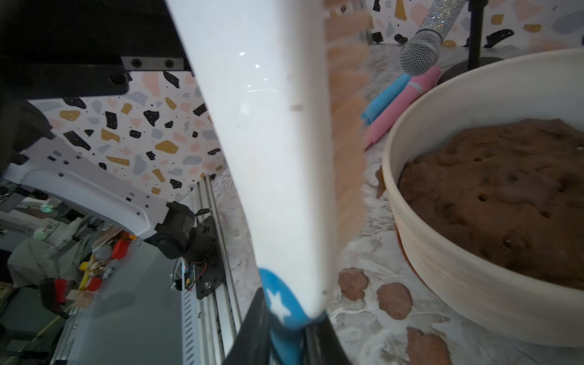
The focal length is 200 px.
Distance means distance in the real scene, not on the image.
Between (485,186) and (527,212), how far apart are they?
0.034 m

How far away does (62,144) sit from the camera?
299 millimetres

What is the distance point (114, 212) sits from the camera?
0.345 m

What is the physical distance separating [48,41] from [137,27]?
0.131 ft

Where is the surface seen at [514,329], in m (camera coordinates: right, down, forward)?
(0.175, 0.107, 0.157)

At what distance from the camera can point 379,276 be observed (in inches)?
11.66

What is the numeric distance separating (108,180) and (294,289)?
40.3 centimetres

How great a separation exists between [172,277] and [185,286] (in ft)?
0.234

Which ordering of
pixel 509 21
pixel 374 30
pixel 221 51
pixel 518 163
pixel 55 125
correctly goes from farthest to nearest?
pixel 374 30
pixel 55 125
pixel 509 21
pixel 518 163
pixel 221 51

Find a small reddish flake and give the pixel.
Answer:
(380,184)

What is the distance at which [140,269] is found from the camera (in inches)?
23.97

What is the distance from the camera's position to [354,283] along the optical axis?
305 mm

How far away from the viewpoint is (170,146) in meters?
0.655

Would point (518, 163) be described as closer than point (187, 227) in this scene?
Yes

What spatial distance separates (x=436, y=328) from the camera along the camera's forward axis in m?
0.238

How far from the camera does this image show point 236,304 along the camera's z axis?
0.385 meters

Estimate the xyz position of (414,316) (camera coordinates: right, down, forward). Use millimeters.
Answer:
(158, 157, 253)

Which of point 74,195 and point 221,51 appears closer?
point 221,51
